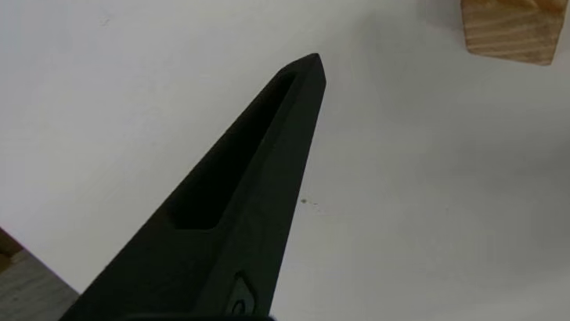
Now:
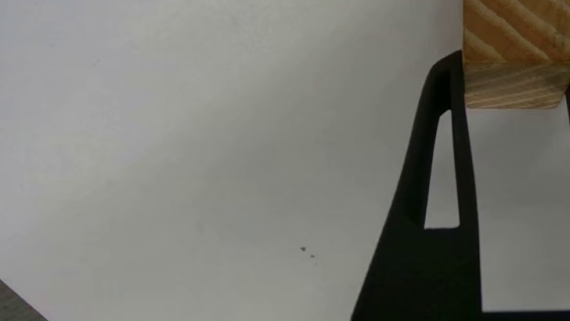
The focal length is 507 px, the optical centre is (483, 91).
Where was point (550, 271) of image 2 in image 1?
[539, 213]
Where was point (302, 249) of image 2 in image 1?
[306, 200]
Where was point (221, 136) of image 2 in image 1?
[226, 92]
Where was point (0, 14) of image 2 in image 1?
out of view
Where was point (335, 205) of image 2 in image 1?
[335, 156]
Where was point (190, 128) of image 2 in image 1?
[198, 84]
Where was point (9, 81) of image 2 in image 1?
[25, 44]
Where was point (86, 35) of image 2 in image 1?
out of view
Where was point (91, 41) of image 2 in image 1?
[102, 3]
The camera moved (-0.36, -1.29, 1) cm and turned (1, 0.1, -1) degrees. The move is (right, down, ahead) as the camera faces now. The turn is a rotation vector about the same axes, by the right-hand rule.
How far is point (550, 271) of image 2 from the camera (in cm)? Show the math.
In image 1: (539, 213)
Lens distortion: small
Without the rotation = (539, 213) rotated by (-1, -0.1, 1) degrees = (536, 223)
Parallax in y = 223 − 271 = -48 px
Pixels from centre = 223 − 91 = 132 px
Depth = (focal length × move down − pixels from centre × move ahead) ÷ parallax = (507 × (-1.29) − 132 × 1) ÷ (-48) = (-654.03 − 132) ÷ (-48) = -786.03 ÷ (-48) = 16.4 cm
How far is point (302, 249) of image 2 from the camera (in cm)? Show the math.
In image 1: (306, 200)
Lens distortion: small
Without the rotation = (306, 200) rotated by (-1, -0.1, 1) degrees = (302, 206)
Parallax in y = 206 − 249 = -43 px
Pixels from centre = 206 − 91 = 115 px
Depth = (focal length × move down − pixels from centre × move ahead) ÷ parallax = (507 × (-1.29) − 115 × 1) ÷ (-43) = (-654.03 − 115) ÷ (-43) = -769.03 ÷ (-43) = 17.9 cm
